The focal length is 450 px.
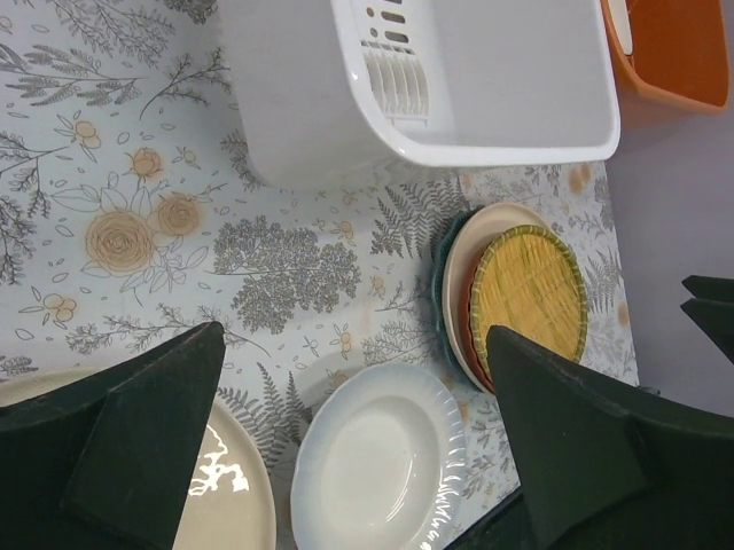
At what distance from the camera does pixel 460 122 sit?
1.470 ft

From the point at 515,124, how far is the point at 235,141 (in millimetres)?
248

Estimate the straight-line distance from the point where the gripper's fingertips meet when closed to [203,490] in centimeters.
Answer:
17.2

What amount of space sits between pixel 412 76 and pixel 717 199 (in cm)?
54.0

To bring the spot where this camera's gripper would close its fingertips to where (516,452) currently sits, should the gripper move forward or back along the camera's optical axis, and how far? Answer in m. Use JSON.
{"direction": "back", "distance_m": 0.027}

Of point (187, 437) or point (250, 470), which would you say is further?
point (250, 470)

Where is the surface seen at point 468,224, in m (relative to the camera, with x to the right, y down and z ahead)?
(0.106, -0.053, 0.434)

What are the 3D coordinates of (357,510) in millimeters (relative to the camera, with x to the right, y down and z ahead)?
(-1, 188, 364)

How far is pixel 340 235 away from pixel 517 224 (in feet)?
0.709

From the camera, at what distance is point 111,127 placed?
284 millimetres

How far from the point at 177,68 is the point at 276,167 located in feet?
0.350

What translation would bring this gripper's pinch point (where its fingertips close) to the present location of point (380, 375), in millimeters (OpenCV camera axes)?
(19, 58, 209)

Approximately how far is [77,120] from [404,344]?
0.307 metres

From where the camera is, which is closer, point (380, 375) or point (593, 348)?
point (380, 375)

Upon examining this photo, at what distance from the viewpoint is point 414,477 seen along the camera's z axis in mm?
399

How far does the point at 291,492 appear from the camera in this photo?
302 mm

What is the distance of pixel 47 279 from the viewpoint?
0.258 meters

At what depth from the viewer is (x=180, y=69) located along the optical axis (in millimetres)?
314

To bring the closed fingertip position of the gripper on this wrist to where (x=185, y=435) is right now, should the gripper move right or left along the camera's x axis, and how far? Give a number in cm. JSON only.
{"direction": "left", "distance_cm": 4.4}

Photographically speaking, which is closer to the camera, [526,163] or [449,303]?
[526,163]

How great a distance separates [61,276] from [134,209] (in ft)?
0.196

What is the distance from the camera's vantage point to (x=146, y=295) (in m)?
0.290

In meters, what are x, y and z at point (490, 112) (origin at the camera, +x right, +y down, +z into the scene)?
(0.125, -0.157, 0.423)

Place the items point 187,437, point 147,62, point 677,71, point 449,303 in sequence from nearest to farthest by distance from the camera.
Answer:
point 187,437, point 147,62, point 449,303, point 677,71

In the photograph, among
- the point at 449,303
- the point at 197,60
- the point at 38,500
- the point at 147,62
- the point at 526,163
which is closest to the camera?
the point at 38,500

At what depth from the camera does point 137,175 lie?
292 mm

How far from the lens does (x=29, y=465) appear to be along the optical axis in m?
0.063
